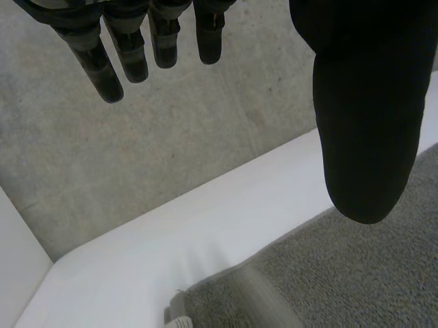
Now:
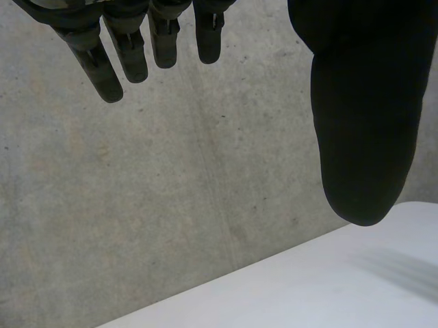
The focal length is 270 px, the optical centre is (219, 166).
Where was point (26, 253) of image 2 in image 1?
[41, 156]
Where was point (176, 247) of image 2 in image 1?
[194, 138]
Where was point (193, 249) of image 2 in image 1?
[211, 139]
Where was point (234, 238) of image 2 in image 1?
[252, 124]
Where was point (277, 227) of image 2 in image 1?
[295, 110]
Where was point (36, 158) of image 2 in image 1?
[24, 51]
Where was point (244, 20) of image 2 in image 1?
out of view
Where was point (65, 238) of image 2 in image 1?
[77, 138]
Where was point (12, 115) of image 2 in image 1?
out of view
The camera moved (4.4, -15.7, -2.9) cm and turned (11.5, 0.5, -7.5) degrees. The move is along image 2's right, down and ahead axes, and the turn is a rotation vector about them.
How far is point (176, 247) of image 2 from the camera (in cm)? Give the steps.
Match in image 1: (194, 138)
Lens distortion: small
Without the rotation = (194, 138) rotated by (-11.5, -0.5, 7.5) degrees = (192, 189)
Parallax in y = 189 - 247 = -58 px
Pixels from centre = 189 - 166 = 23 px
Depth = (focal length * move down - pixels from centre * move ahead) / parallax = (270 * (-15.7) - 23 * (-2.9)) / (-58) = (-4239 - (-66.7)) / (-58) = -4172.3 / (-58) = 71.9 cm
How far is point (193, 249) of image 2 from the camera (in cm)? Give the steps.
Match in image 1: (211, 139)
Lens distortion: small
Without the rotation = (211, 139) rotated by (-11.5, -0.5, 7.5) degrees = (209, 192)
Parallax in y = 192 - 249 = -57 px
Pixels from centre = 192 - 166 = 26 px
Depth = (focal length * move down - pixels from centre * move ahead) / parallax = (270 * (-15.7) - 26 * (-2.9)) / (-57) = (-4239 - (-75.4)) / (-57) = -4163.6 / (-57) = 73.0 cm
